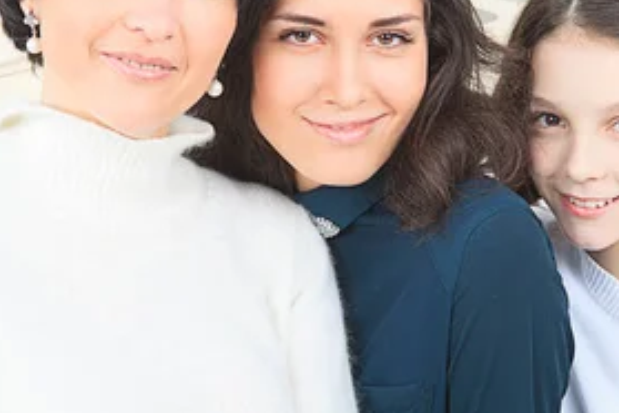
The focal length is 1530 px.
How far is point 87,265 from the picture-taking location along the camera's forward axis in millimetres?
1235

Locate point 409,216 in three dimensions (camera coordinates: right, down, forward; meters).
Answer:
(0.09, 0.01, 1.42)

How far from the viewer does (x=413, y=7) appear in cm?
139

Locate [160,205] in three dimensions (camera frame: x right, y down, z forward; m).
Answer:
(-0.13, 0.00, 1.30)

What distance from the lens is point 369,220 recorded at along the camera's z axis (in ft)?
4.82

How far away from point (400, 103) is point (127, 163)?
0.89 feet

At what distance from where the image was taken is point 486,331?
1357 mm

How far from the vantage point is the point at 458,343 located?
137cm

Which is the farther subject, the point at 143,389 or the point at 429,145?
the point at 429,145

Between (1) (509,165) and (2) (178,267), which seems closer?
(2) (178,267)

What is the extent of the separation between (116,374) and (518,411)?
37 centimetres

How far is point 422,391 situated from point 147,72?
1.30ft

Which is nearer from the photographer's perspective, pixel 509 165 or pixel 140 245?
pixel 140 245

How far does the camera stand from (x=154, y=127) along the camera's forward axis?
51.0 inches

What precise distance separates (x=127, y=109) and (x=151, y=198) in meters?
0.08

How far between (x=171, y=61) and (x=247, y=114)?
229 mm

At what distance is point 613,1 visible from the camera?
60.7 inches

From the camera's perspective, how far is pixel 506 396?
4.45 ft

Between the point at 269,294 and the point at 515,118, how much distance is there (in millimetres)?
359

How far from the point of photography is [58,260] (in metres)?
1.23

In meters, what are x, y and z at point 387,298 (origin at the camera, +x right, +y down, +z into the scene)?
(0.07, 0.09, 1.43)
